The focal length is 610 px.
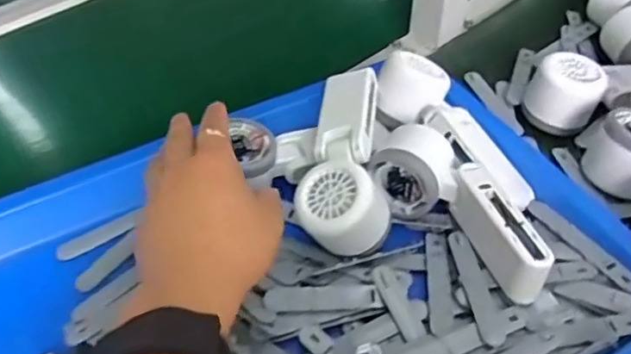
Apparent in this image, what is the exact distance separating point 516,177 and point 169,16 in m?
1.467

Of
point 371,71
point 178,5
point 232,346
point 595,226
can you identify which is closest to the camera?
point 232,346

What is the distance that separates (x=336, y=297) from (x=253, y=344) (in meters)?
0.066

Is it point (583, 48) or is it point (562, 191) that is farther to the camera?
point (583, 48)

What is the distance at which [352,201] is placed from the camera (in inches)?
16.17

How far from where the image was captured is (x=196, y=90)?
192.7 cm

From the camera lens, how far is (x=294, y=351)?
394 millimetres

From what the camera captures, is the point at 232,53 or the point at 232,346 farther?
the point at 232,53

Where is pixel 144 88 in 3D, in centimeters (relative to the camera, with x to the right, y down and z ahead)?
(-53.0, -27.5, 189.3)

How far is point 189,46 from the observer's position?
181.9 cm

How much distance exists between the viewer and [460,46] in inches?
24.73

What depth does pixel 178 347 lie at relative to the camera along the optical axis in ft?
0.805

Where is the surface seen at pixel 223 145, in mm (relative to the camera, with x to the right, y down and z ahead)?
(-57, -19, 381)

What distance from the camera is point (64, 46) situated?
6.120ft

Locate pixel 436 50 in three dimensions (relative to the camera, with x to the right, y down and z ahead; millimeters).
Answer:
(126, -132, 635)

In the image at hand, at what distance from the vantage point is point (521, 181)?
1.585 ft

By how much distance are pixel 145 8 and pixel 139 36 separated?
9.3 centimetres

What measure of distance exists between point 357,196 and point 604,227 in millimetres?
180

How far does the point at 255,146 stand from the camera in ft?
1.513

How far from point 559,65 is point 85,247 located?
0.417m

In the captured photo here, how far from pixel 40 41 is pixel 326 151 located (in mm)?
1737

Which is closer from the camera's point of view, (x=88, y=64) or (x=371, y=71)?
(x=371, y=71)

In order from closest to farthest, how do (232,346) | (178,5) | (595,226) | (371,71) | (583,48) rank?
(232,346)
(595,226)
(371,71)
(583,48)
(178,5)
